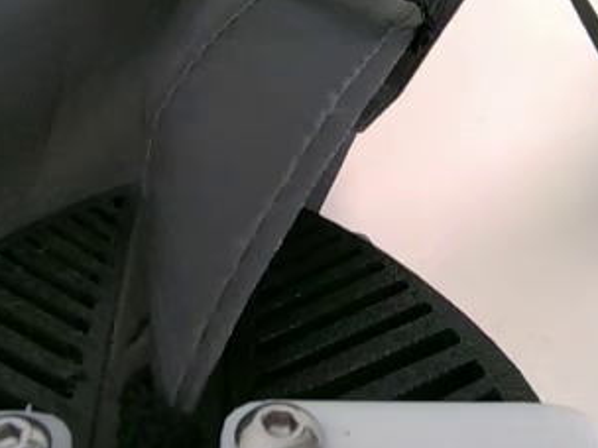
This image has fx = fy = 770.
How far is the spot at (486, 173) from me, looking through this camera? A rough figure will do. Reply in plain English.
483 millimetres from the camera.
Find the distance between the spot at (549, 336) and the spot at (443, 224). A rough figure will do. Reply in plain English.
approx 91 millimetres
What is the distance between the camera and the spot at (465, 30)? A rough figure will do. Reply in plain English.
Its depth is about 510 millimetres.
